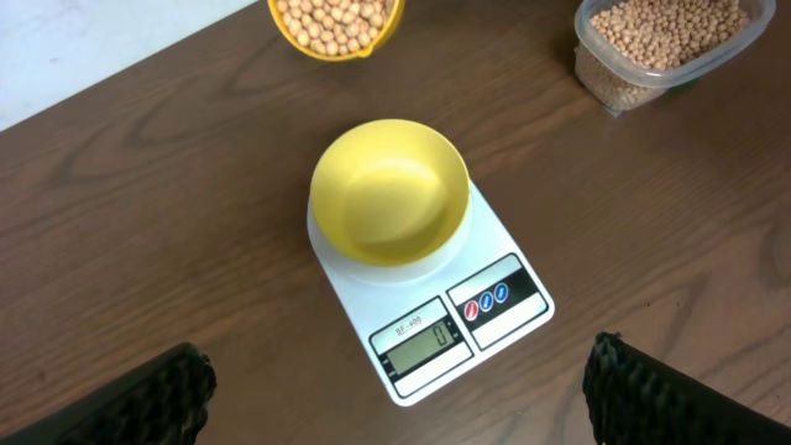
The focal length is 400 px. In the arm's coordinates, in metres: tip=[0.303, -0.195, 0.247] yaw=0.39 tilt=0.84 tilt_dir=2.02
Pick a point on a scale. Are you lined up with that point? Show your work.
Scale: at (494, 267)
Where the gripper would land, going straight down: (415, 379)
Gap right in the image ≈ 0.068 m
Gap up in the image ≈ 0.088 m
Image right, in the arm's axes = (cos(yaw), sin(yaw)) = (cos(0.39), sin(0.39)) = (0.925, 0.380)
Image up, in the arm's axes = (-sin(yaw), cos(yaw)) = (-0.380, 0.925)
Move = gap right · image right + gap up · image up = 0.068 · (0.925, 0.380) + 0.088 · (-0.380, 0.925) = (0.029, 0.107) m
Goal = tip + move = (0.303, -0.195) + (0.029, 0.107) = (0.332, -0.088) m
Length of the move = √(0.029² + 0.107²) = 0.111 m
Lined up (within 0.02 m)? 0.111 ≥ 0.02, so no
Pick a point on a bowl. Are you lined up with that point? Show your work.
Bowl: at (389, 192)
Where the gripper would land, going straight down: (415, 379)
Gap right in the image ≈ -0.019 m
Gap up in the image ≈ 0.147 m
Image right, in the arm's axes = (cos(yaw), sin(yaw)) = (cos(0.39), sin(0.39)) = (0.925, 0.380)
Image up, in the arm's axes = (-sin(yaw), cos(yaw)) = (-0.380, 0.925)
Move = gap right · image right + gap up · image up = -0.019 · (0.925, 0.380) + 0.147 · (-0.380, 0.925) = (-0.073, 0.129) m
Goal = tip + move = (0.303, -0.195) + (-0.073, 0.129) = (0.230, -0.066) m
Length of the move = √((-0.073)² + 0.129²) = 0.148 m
Lined up (within 0.02 m)? 0.148 ≥ 0.02, so no
